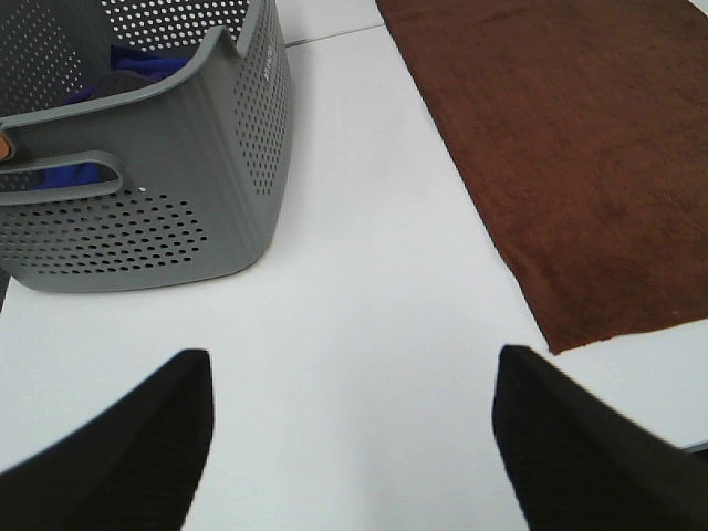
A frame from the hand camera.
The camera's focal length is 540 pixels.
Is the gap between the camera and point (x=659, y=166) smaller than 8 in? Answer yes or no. no
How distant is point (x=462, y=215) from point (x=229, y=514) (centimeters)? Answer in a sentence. The direct distance between point (x=229, y=514) and point (x=462, y=215) works out to 28.5 cm.
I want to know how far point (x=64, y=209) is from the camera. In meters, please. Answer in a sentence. From the lens, point (x=64, y=209) is about 0.361 m away.
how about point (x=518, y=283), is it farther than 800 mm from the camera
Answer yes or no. no
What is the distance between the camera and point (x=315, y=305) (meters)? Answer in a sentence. Point (x=315, y=305) sits 0.426 m from the camera.
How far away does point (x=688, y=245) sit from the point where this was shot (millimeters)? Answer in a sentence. From the viewpoint of this photo, point (x=688, y=245) is 418 mm away.
